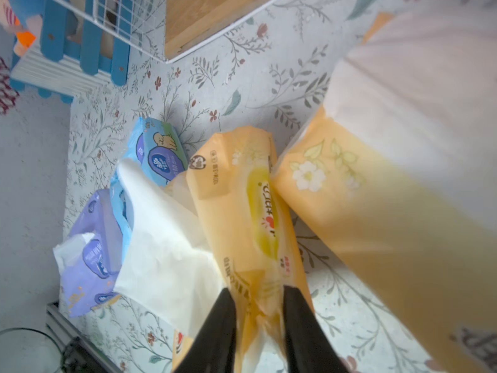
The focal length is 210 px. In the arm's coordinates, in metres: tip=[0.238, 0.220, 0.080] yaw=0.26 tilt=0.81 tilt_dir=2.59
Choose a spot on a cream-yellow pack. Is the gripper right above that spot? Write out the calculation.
Cream-yellow pack: pixel (420, 173)
Spot straight below the gripper: (261, 301)
Offset right in the picture ≈ 0.059 m
Offset up in the picture ≈ 0.052 m
Picture right, in the arm's axes = (cos(yaw), sin(yaw)) = (cos(0.26), sin(0.26)) = (0.966, 0.257)
Picture up, in the arm's axes = (-sin(yaw), cos(yaw)) = (-0.257, 0.966)
Move = offset right × picture right + offset up × picture up = 0.059 × (0.966, 0.257) + 0.052 × (-0.257, 0.966) = (0.044, 0.065) m
Target = tip + move = (0.238, 0.220) + (0.044, 0.065) = (0.282, 0.285) m
Distance to move = √(0.044² + 0.065²) = 0.078 m
Lined up (within 0.02 m)? 0.078 ≥ 0.02, so no
